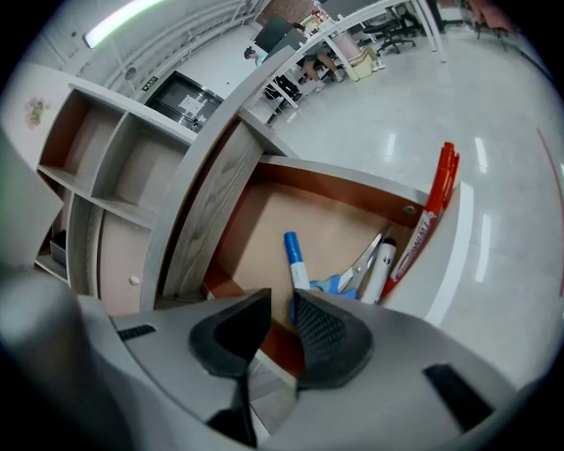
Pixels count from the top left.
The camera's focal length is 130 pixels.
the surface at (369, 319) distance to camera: 53 mm.
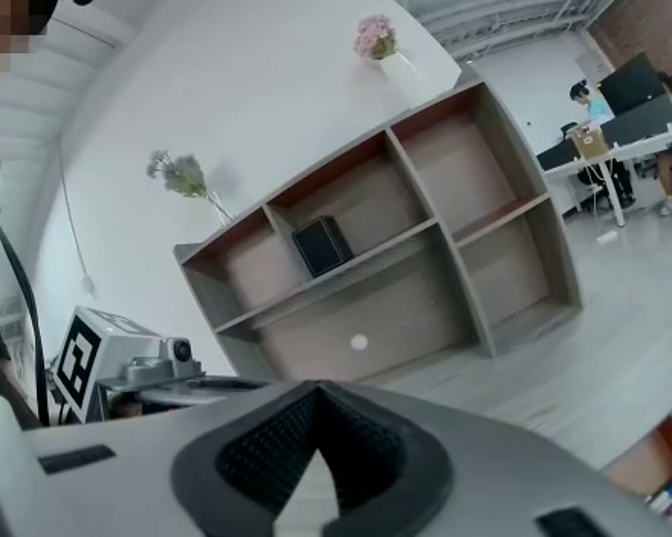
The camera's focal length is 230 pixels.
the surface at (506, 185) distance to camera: 436 mm.
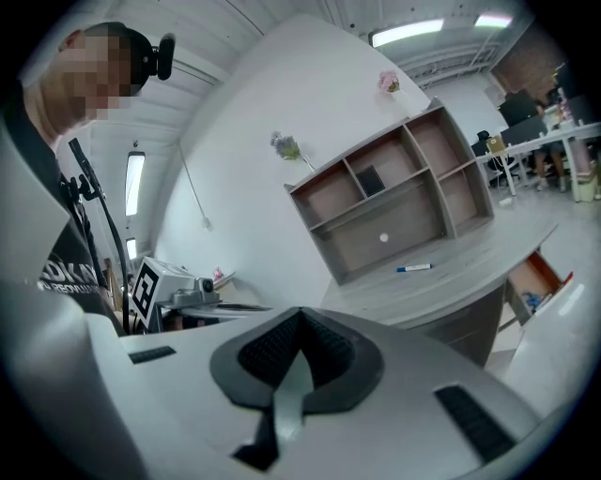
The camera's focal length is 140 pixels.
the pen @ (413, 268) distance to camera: 417 mm.
